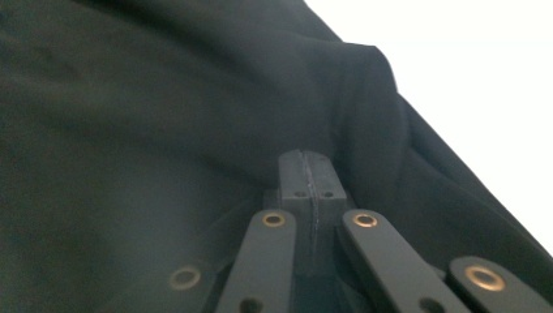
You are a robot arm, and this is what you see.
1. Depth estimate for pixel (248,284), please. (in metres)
0.051
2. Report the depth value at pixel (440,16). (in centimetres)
16.8
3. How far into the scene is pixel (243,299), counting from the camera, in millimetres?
49
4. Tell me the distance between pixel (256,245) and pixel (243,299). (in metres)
0.014
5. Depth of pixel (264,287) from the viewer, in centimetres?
5.1
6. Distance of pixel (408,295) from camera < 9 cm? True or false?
true
